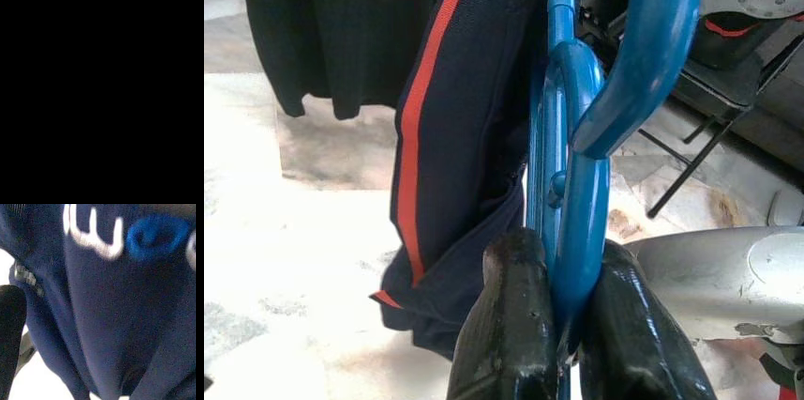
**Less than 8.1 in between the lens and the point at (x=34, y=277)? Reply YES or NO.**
YES

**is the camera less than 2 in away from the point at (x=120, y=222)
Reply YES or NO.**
NO

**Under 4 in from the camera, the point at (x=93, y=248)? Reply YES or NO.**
YES

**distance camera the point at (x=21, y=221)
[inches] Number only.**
3.3

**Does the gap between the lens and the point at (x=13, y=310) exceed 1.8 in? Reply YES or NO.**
YES

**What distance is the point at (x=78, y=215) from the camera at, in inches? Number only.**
2.6

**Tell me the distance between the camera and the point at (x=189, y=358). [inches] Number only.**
3.3

